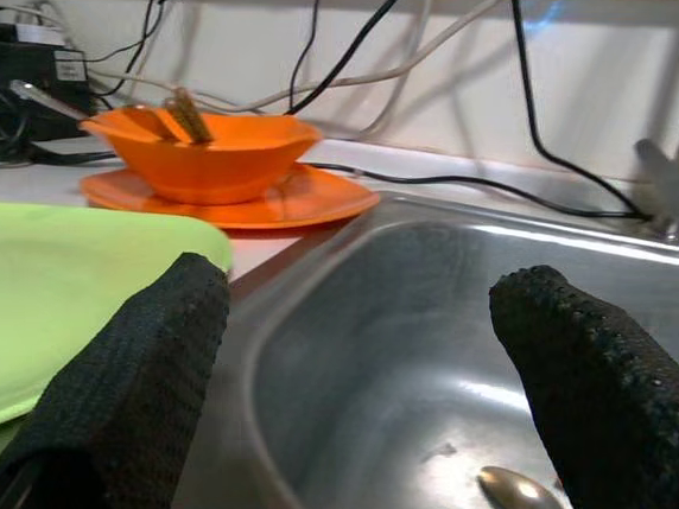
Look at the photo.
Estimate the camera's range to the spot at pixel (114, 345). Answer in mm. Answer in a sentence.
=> The spot at pixel (114, 345) has a depth from the camera of 66 mm.
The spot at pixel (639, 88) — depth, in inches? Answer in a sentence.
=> From the lens, the spot at pixel (639, 88) is about 17.0 in away.
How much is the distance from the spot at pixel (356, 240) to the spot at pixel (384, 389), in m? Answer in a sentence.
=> Measured point to point, the spot at pixel (356, 240) and the spot at pixel (384, 389) are 0.139 m apart.
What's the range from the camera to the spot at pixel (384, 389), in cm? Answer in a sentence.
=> From the viewpoint of this photo, the spot at pixel (384, 389) is 40.2 cm away.
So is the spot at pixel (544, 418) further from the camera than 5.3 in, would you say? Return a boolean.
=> False
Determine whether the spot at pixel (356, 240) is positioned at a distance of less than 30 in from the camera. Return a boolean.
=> True
